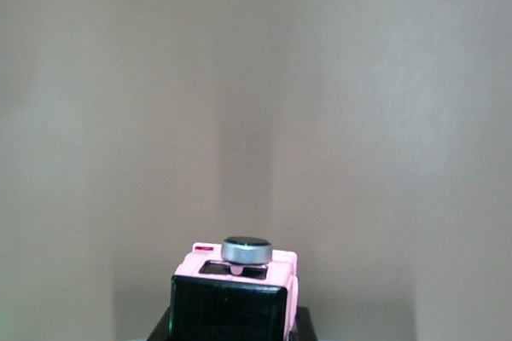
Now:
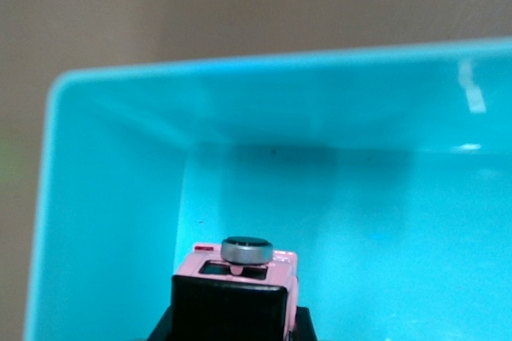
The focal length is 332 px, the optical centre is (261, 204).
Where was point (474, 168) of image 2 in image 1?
out of view
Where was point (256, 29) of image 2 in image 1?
hidden
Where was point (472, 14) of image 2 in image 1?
hidden
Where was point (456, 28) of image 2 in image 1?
hidden
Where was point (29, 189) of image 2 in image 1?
out of view
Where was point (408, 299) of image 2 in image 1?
out of view
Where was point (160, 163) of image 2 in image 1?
out of view
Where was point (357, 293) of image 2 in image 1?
out of view
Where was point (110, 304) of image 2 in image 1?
out of view
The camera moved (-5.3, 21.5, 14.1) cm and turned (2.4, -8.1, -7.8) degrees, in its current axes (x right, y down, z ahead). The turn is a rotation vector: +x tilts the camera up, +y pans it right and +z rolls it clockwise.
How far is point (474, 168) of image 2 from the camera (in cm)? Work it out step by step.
In image 1: out of view, so can't triangulate
Estimated depth: about 17.5 cm
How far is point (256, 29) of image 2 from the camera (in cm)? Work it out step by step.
In image 1: hidden, so can't triangulate
Estimated depth: about 22.6 cm
